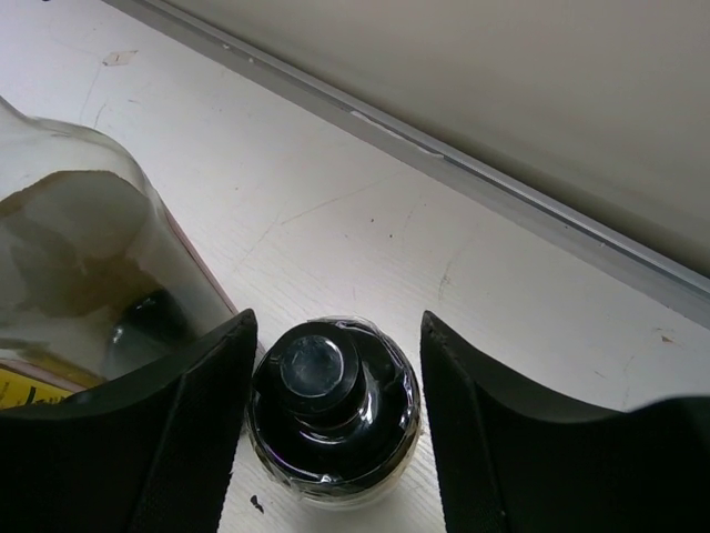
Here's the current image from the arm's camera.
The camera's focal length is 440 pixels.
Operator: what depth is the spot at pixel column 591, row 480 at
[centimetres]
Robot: The camera is 4.7 centimetres from the spot at pixel column 591, row 480.
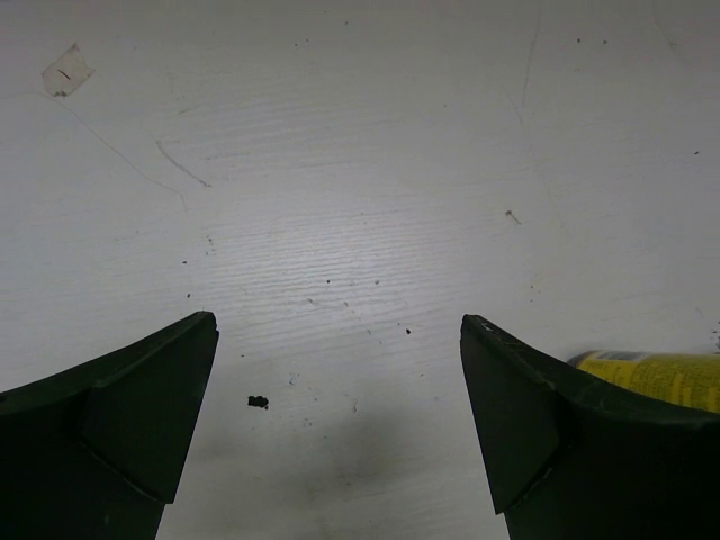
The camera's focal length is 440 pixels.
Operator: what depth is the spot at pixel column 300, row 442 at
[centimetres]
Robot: The camera is 22.2 centimetres from the spot at pixel column 300, row 442.
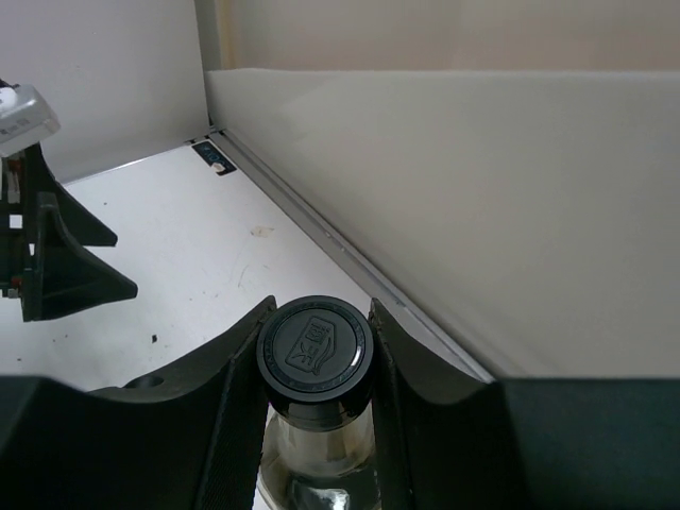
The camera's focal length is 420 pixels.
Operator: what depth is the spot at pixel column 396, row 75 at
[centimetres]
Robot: The camera is 40.5 centimetres from the spot at pixel column 396, row 75.
